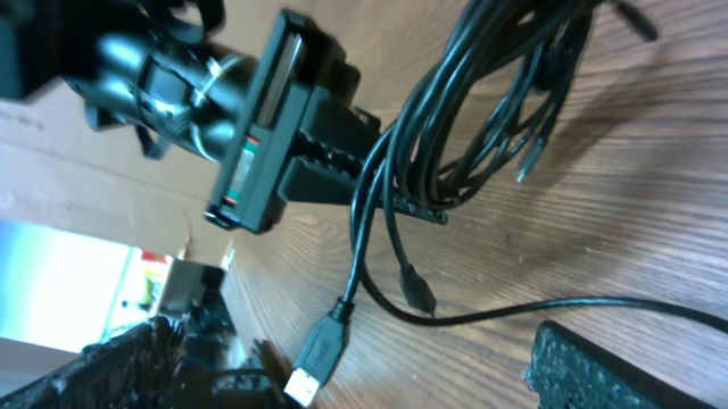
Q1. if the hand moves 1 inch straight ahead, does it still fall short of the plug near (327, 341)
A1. Yep.

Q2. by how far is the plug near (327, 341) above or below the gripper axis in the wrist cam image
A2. For the arm to point straight at the plug near (327, 341), its up/down shift in the gripper's own frame is 1.9 inches down.

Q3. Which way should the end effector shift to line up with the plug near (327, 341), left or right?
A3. In the photo, the plug near (327, 341) is found to the left of the gripper.

